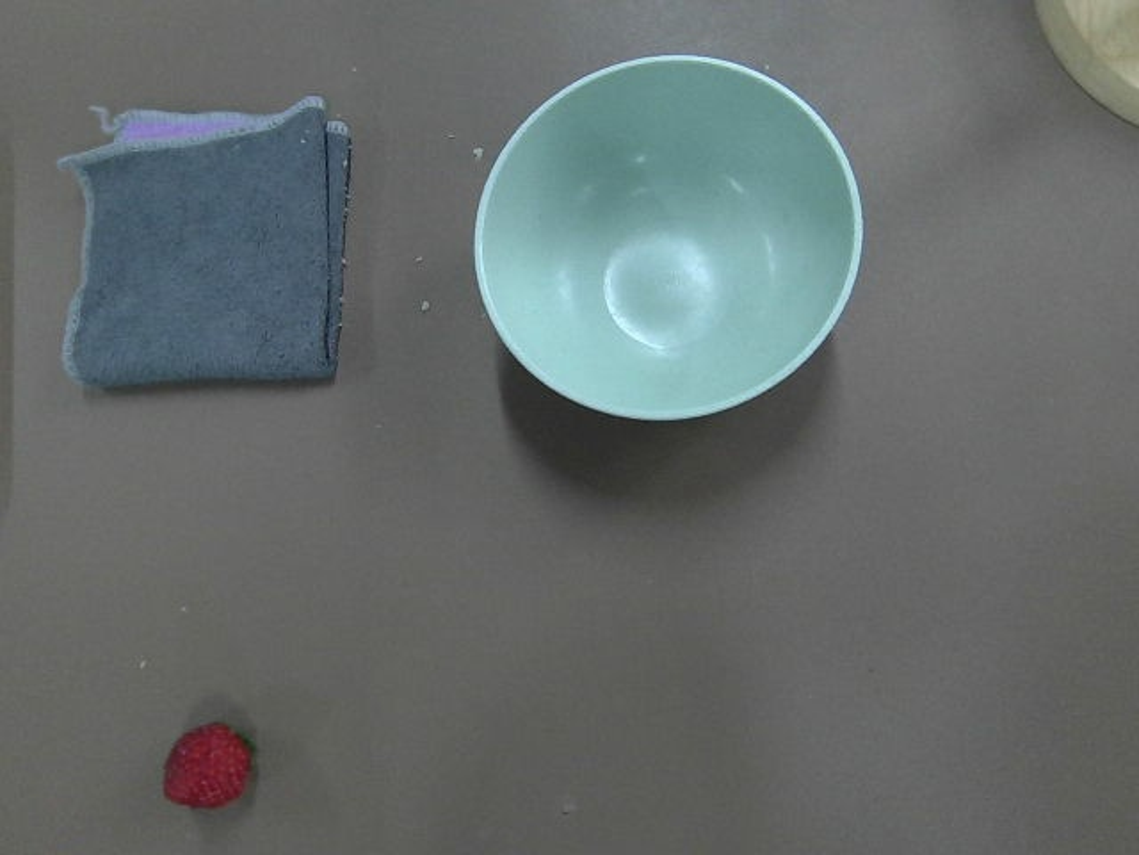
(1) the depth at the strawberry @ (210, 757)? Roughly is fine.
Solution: 31 centimeters
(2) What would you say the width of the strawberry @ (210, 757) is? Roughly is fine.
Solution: 3 centimeters
